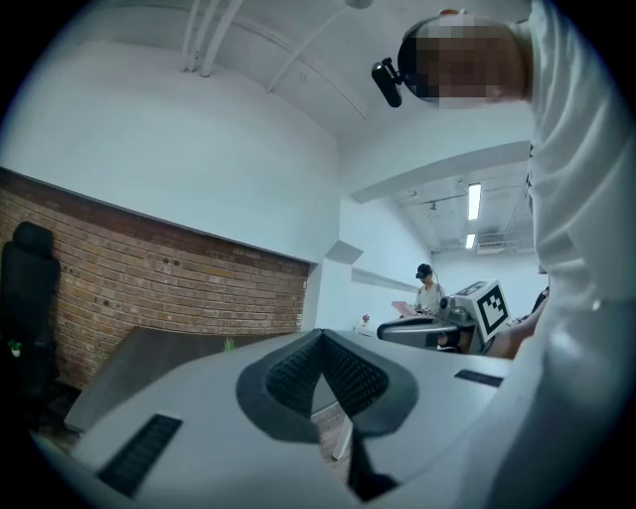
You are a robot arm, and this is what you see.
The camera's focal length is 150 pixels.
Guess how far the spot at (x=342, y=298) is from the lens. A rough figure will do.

roughly 146 cm

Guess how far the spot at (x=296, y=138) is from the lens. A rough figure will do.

roughly 133 cm

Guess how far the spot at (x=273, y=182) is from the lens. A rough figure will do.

roughly 114 cm

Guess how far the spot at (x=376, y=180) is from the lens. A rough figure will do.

roughly 123 cm

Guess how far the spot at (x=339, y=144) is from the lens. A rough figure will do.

roughly 179 cm

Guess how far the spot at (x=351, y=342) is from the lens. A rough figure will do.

roughly 9 cm

